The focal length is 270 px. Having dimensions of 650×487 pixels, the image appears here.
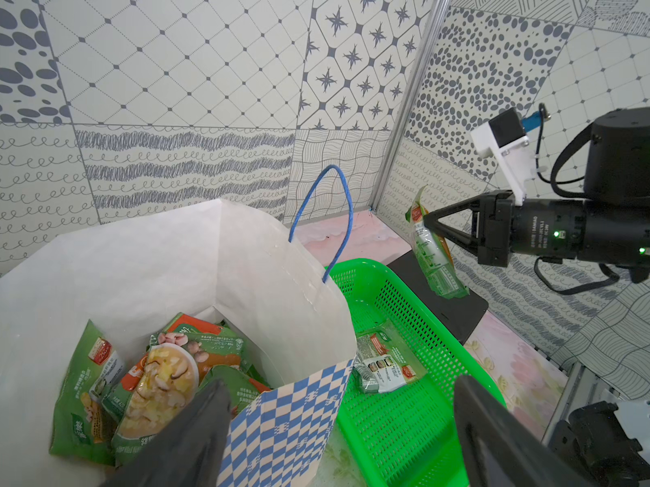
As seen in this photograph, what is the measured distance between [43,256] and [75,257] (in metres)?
0.034

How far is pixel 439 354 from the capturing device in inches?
19.78

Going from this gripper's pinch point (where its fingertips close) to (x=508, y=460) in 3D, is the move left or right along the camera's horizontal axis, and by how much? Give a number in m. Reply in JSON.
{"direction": "right", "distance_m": 0.039}

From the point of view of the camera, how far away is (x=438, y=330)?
0.503 metres

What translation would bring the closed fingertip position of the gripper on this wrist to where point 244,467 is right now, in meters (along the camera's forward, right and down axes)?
(0.115, -0.065, 0.108)

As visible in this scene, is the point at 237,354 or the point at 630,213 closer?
the point at 630,213

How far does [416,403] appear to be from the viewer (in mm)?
483

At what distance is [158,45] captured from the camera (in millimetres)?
457

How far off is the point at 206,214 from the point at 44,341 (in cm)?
18.1

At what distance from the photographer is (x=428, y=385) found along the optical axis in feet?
1.682

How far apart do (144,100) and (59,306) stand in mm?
360

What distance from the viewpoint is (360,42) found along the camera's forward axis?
25.90 inches

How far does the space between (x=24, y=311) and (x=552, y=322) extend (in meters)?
0.947

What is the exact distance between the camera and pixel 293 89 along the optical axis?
62.7cm

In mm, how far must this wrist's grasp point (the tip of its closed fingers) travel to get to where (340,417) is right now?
306

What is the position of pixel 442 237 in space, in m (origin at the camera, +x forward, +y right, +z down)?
(0.340, 0.150, -0.008)

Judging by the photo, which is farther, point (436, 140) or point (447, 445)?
point (436, 140)

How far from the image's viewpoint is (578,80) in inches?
20.88

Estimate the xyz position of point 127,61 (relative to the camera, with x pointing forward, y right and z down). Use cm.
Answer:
(44.8, -31.1, -27.1)

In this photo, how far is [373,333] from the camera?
57.6 cm

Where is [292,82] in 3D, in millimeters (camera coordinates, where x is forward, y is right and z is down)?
(617, -71, -343)

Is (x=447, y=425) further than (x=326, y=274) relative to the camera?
Yes

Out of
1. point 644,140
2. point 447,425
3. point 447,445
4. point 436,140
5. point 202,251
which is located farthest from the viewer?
point 436,140

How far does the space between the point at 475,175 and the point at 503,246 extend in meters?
0.566

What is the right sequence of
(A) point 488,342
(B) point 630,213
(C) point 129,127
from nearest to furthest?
(B) point 630,213 → (C) point 129,127 → (A) point 488,342

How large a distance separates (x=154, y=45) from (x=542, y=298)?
972 millimetres

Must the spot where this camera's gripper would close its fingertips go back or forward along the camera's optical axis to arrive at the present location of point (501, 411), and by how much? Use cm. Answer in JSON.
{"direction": "back", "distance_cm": 2.3}
